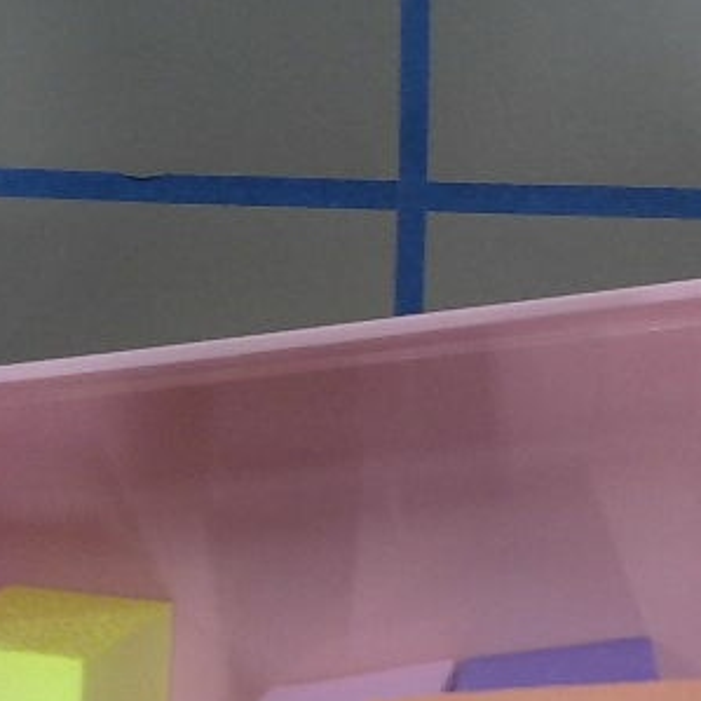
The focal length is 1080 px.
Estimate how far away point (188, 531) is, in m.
0.37
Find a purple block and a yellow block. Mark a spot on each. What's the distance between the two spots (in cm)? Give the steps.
Purple block: pixel (603, 662), depth: about 33.3 cm
Yellow block: pixel (31, 692), depth: about 31.7 cm
Offset in the image plane: about 17.0 cm
Depth offset = 33.3 - 31.7 = 1.6 cm
Straight-line distance = sqrt(offset in the image plane^2 + depth offset^2) = sqrt(17.0^2 + 1.6^2) = 17.1 cm
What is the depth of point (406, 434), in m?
0.36
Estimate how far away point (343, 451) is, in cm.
36.3
